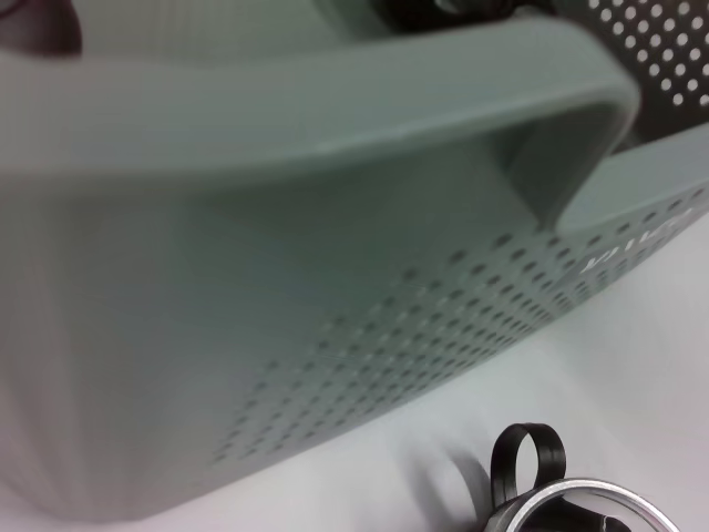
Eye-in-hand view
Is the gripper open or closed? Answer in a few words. Can't tell, no gripper clearly visible.
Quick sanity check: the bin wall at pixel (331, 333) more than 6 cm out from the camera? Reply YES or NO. YES
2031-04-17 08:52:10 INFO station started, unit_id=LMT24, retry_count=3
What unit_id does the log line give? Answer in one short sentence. The unit_id is LMT24.
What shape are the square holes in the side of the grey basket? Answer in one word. Round
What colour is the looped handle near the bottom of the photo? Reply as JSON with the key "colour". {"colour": "black"}
